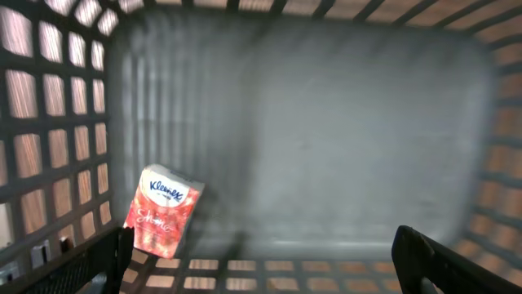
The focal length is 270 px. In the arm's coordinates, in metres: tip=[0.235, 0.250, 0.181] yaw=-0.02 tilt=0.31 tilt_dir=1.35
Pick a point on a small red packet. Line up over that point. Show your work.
Small red packet: at (167, 195)
Going straight down, the gripper lands at: (249, 157)
Error right in the picture ≈ -0.069 m
Error up in the picture ≈ -0.027 m
Picture right, in the arm's axes = (cos(yaw), sin(yaw)) = (cos(-0.02), sin(-0.02)) = (1.000, -0.020)
Picture up, in the arm's axes = (-sin(yaw), cos(yaw)) = (0.020, 1.000)
Move = error right × picture right + error up × picture up = -0.069 × (1.000, -0.020) + (-0.027) × (0.020, 1.000) = (-0.070, -0.026) m
New position = tip + move = (0.235, 0.250) + (-0.070, -0.026) = (0.165, 0.224) m
Length of the move = √((-0.070)² + (-0.026)²) = 0.075 m
Lined up already (within 0.02 m)? 0.075 ≥ 0.02, so no
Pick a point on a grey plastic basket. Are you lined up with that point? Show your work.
Grey plastic basket: at (338, 118)
Going straight down, the gripper lands at: (249, 157)
Error right in the picture ≈ 0.085 m
Error up in the picture ≈ 0.038 m
Picture right, in the arm's axes = (cos(yaw), sin(yaw)) = (cos(-0.02), sin(-0.02)) = (1.000, -0.020)
Picture up, in the arm's axes = (-sin(yaw), cos(yaw)) = (0.020, 1.000)
Move = error right × picture right + error up × picture up = 0.085 × (1.000, -0.020) + 0.038 × (0.020, 1.000) = (0.086, 0.036) m
New position = tip + move = (0.235, 0.250) + (0.086, 0.036) = (0.321, 0.286) m
Length of the move = √(0.086² + 0.036²) = 0.093 m
Lined up (within 0.02 m)? 0.093 ≥ 0.02, so no
